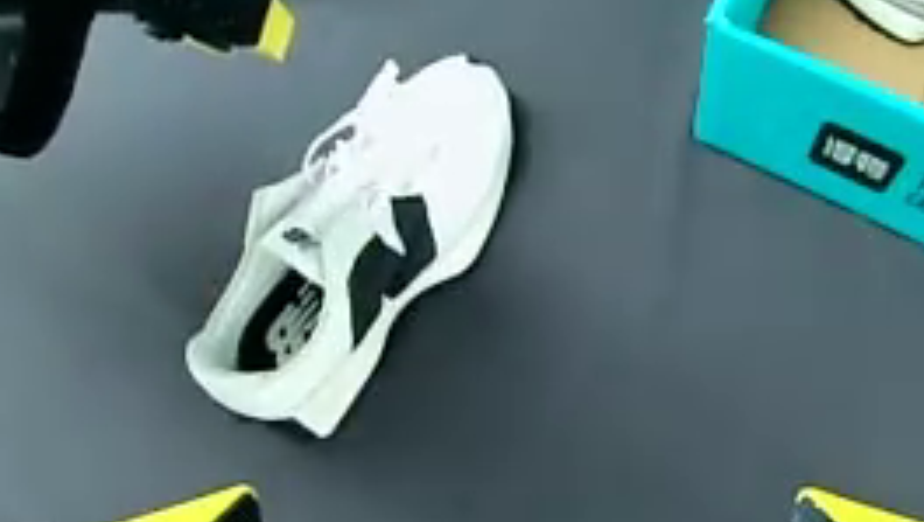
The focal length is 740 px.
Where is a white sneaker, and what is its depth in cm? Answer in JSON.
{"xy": [386, 211], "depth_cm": 45.2}
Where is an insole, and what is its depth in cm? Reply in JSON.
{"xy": [285, 320], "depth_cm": 47.5}
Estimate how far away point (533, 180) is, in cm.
52.7
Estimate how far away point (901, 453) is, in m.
0.426
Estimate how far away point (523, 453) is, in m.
0.466
